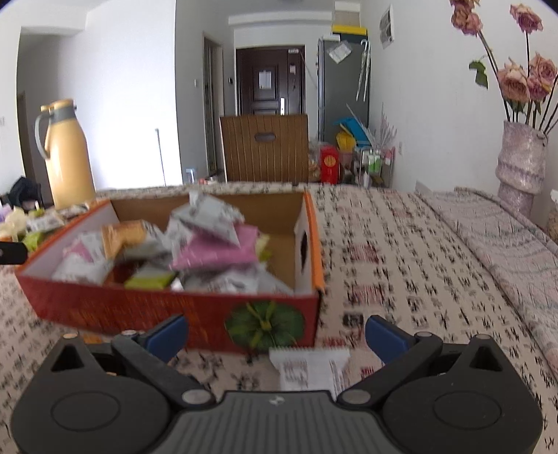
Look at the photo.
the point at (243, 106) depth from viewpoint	4.37m
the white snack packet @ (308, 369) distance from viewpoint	0.17m
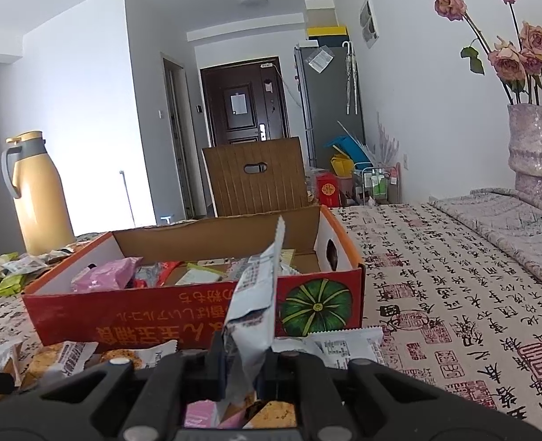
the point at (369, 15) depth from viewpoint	1.91m
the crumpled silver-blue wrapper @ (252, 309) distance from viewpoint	0.11m
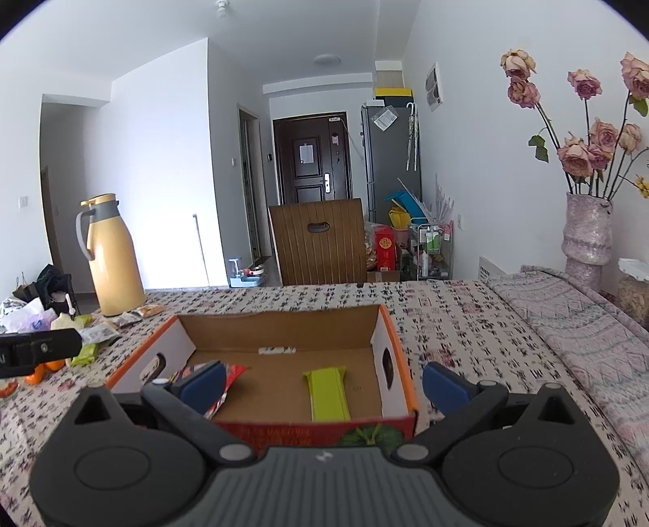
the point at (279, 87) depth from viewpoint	3.71m
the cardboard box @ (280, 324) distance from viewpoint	0.43m
